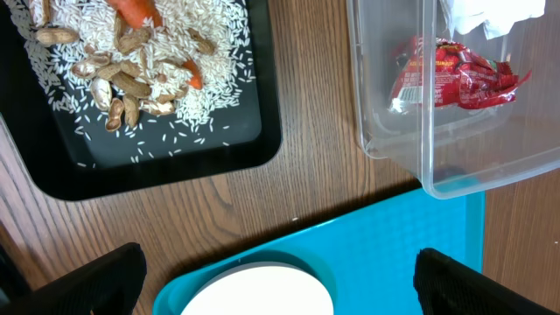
Q: Could you tell me how far to the left or right the tray at [53, 149] is from the fingers?
A: 18.2 cm left
Q: Robot self-check: advance 30 cm in gripper direction; still short of the tray at [53, 149]?
A: No
